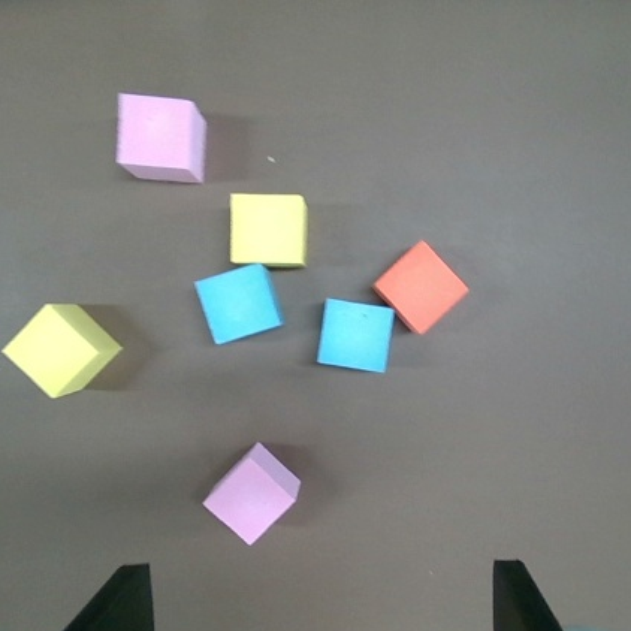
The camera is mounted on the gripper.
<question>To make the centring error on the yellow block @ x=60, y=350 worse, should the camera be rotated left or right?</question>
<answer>Right.</answer>
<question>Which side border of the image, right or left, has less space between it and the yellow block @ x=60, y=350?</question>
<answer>Left.</answer>
